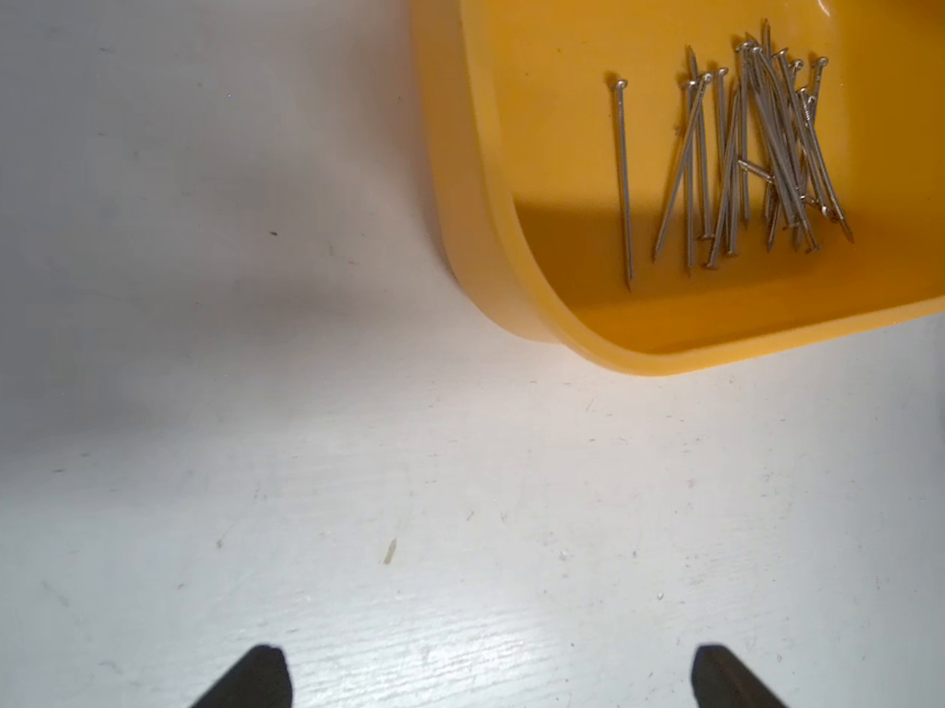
Which side of the fingers is the shallow yellow plastic tub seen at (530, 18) on, and how far over in inches?
-> 0.5 inches to the right.
Which side of the fingers is the thin grey steel nail seen at (619, 84) on, and how far over?
A. 1.9 inches to the left B. 1.9 inches to the right
-> B
How far does the TCP still need to travel forward to reach the level of the thin grey steel nail seen at (619, 84)?
A. 6.3 inches B. 9.3 inches C. 4.2 inches
-> A
Looking at this photo, what's the depth of the shallow yellow plastic tub?
A. 15.5 inches B. 7.1 inches
-> B
To point directly at the thin grey steel nail seen at (619, 84), which way does the arm need to shift in the wrist camera view, upward or downward?
A. down B. up
-> B
In image space from the wrist cam, does the gripper go up or down toward the shallow yellow plastic tub?
A. down B. up
-> B
